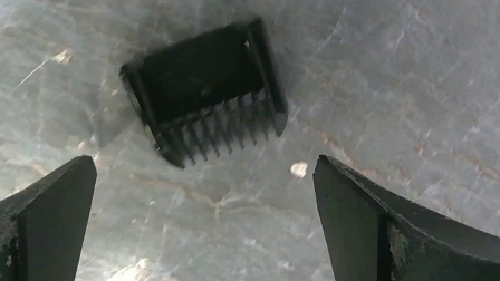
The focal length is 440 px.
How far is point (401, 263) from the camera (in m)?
0.085
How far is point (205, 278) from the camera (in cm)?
19.5
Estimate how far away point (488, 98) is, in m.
0.167
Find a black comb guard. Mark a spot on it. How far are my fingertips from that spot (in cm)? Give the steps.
Where the fingertips would meet: at (204, 168), depth ≈ 14.9 cm
Black comb guard: at (205, 94), depth ≈ 14.7 cm
Ahead = object depth - fingertip depth = 14.7 - 14.9 = -0.2 cm
Right of the fingertips ≈ 0.1 cm
Down from the fingertips ≈ -2.5 cm
Total distance = √(ahead² + right² + down²) = √((-0.2)² + 0.1² + (-2.5)²) = 2.5 cm
